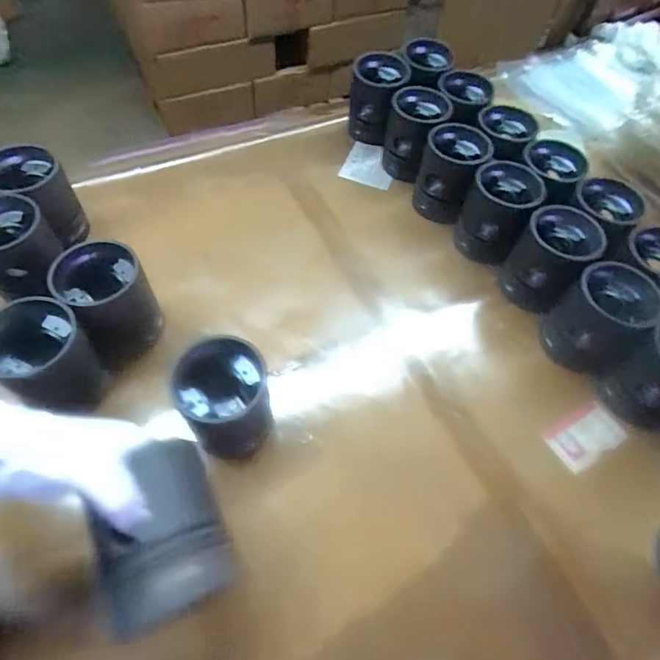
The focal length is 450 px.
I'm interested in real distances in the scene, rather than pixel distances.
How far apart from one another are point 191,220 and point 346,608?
0.562 meters

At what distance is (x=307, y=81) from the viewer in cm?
201.9

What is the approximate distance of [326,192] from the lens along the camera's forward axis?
74.8cm

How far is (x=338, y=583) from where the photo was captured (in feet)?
1.558

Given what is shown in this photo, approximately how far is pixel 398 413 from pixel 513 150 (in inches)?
16.86

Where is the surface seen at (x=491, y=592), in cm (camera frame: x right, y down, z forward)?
(17.4, 28.3, 49.0)

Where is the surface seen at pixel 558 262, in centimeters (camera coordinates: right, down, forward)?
(28.7, -8.5, 57.1)

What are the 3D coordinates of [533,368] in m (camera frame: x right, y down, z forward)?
(0.269, 0.051, 0.600)

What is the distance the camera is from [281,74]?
200.0 centimetres

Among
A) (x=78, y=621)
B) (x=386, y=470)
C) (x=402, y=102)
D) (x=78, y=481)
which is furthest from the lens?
(x=402, y=102)

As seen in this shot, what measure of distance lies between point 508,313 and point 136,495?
517 millimetres

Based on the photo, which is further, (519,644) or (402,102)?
(402,102)

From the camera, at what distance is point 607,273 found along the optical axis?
549 mm

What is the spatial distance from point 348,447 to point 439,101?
560 millimetres

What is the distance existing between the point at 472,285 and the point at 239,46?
62.96 inches

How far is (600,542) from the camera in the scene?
522 mm

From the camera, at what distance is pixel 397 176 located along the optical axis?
2.515 ft

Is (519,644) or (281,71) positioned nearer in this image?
(519,644)

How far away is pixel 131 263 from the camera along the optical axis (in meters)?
0.521

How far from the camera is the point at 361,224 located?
2.391ft

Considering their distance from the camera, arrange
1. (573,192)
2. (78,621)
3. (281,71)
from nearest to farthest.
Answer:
(78,621), (573,192), (281,71)

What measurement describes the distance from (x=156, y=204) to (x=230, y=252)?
0.447 ft

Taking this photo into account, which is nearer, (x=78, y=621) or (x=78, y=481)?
(x=78, y=481)
